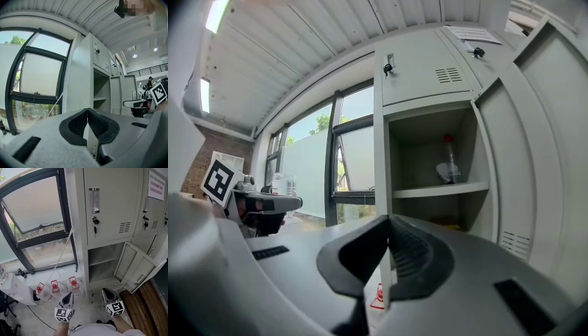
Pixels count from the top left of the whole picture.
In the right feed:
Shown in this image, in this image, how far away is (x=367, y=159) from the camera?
4.098 feet

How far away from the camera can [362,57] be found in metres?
1.02

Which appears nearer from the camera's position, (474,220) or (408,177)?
(474,220)

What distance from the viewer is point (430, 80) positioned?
0.25m

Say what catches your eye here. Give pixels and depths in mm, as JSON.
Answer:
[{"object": "bottle", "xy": [449, 159], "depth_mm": 474}]

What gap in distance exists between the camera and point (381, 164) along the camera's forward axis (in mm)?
278

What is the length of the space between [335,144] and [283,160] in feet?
5.37

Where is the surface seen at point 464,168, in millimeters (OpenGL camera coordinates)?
(345, -6, -377)

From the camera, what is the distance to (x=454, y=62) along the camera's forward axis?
0.22 metres

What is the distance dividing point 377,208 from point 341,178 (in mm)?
1209

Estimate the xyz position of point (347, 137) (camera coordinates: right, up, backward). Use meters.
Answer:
(-0.400, 0.382, -1.395)

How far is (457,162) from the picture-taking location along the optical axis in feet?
1.47

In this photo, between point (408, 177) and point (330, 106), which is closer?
point (408, 177)

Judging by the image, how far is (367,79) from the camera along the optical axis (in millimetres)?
1282

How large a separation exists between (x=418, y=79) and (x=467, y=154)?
316 millimetres

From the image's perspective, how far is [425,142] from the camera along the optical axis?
54.8cm

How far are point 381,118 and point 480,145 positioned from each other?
291 millimetres

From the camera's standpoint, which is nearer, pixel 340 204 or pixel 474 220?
pixel 474 220
